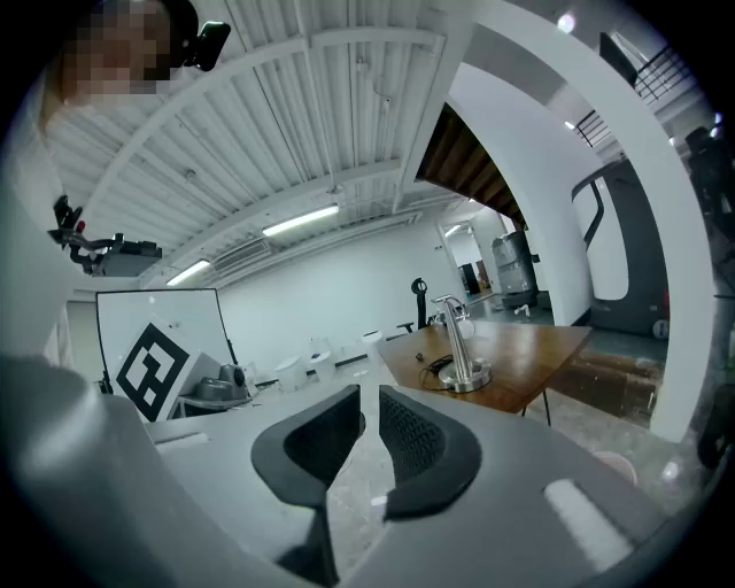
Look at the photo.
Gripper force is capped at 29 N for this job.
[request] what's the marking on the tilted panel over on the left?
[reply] black and white square fiducial-style pattern
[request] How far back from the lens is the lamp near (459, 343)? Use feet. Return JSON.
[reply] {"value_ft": 1.4}
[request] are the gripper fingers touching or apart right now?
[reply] They're apart, with a gap between them.
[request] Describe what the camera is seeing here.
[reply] A fisheye view past a gripper's two dark fingers into a white-walled room with a wooden table holding a shiny metal faucet-like fixture, a marker board on the left and exposed ceiling beams above.
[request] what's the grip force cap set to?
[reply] 29 N
